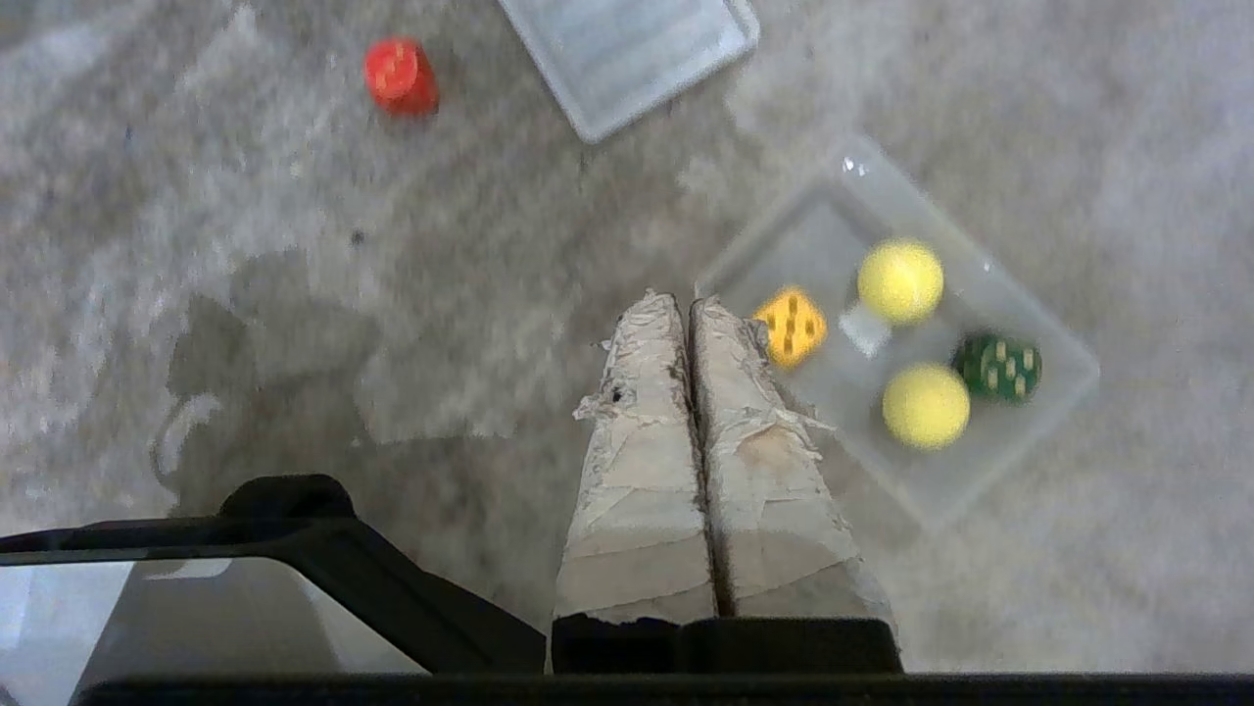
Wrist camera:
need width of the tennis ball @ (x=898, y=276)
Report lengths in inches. Approximately 2.7 inches
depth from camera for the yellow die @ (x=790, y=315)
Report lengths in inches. Approximately 19.8 inches
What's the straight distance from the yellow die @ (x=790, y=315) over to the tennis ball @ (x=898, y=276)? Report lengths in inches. Approximately 3.5 inches
